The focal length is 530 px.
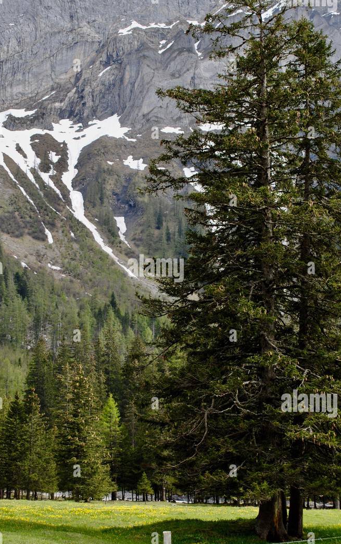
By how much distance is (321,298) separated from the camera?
19989mm

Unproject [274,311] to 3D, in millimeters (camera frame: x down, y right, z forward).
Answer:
(1524, 3945, 20122)

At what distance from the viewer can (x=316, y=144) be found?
2295 centimetres

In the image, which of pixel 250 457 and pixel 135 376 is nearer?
pixel 250 457

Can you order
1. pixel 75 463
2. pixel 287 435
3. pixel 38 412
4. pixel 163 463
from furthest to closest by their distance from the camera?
pixel 38 412
pixel 75 463
pixel 163 463
pixel 287 435

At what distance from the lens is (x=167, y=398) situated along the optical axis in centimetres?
2152

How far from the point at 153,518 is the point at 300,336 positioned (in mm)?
17952

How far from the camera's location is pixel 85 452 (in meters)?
54.5

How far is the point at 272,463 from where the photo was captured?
17594mm

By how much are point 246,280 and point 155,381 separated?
18.3 feet

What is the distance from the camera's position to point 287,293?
2147 centimetres

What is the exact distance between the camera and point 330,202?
2067 centimetres

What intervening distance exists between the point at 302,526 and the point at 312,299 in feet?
28.6

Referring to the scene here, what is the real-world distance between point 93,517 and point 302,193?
2296 centimetres

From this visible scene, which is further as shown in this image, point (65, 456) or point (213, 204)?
point (65, 456)

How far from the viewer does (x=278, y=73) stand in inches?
886

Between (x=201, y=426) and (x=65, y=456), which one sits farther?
(x=65, y=456)

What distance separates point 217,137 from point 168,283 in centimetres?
669

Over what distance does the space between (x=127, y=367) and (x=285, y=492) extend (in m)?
7.51

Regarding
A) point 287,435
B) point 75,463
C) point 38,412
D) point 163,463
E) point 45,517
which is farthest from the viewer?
point 38,412

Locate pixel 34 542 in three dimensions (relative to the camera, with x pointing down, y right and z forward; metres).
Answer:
(8.66, -4.36, 16.38)

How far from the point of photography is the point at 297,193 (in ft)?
66.9

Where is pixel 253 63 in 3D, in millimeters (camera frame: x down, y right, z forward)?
(-8856, 3505, 22807)
